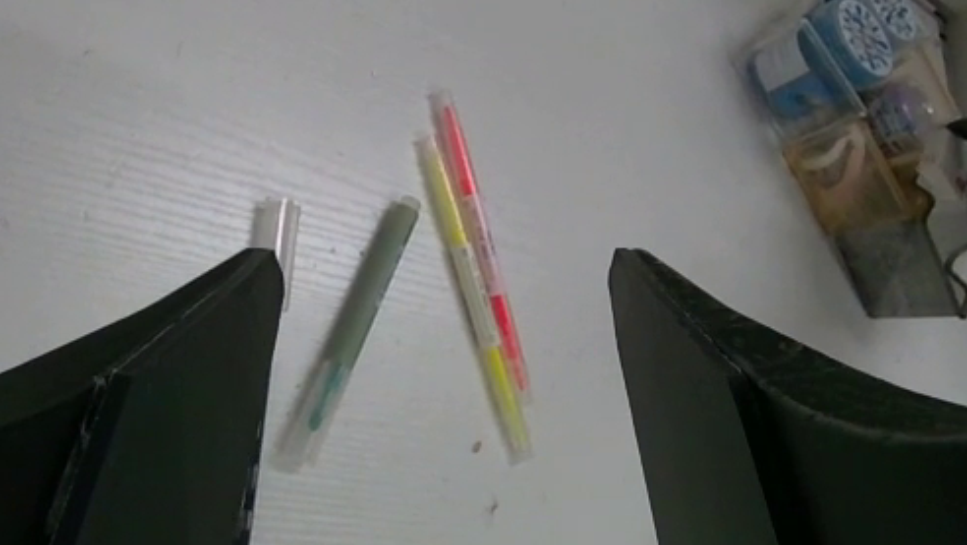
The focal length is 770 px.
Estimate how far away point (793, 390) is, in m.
0.077
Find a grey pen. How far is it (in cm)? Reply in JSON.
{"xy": [303, 435], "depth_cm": 28.8}
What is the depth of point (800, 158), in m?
0.542
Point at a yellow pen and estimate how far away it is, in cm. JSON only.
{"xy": [449, 217], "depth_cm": 35.3}
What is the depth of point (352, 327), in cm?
30.7
